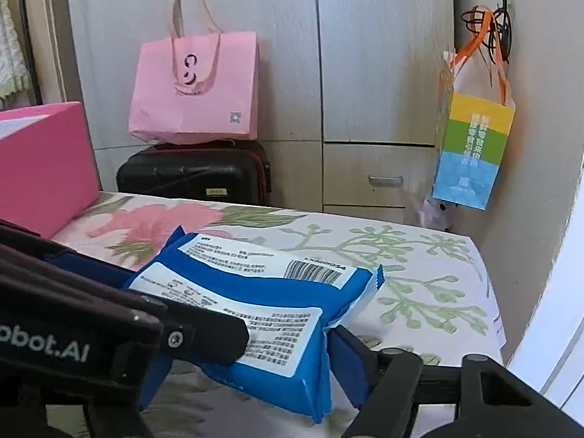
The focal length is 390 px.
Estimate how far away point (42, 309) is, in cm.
6.3
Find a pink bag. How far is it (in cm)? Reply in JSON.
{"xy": [195, 88], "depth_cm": 84.1}
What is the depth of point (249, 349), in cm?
12.8
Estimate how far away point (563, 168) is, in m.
0.334
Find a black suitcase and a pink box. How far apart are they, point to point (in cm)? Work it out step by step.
Black suitcase: pixel (219, 170), depth ≈ 85.4 cm
Pink box: pixel (28, 168), depth ≈ 29.5 cm
Offset across the image ≈ 16.5 cm
Depth offset = 85.4 - 29.5 = 55.9 cm
Total distance = √(offset across the image² + depth offset²) = √(16.5² + 55.9²) = 58.3 cm
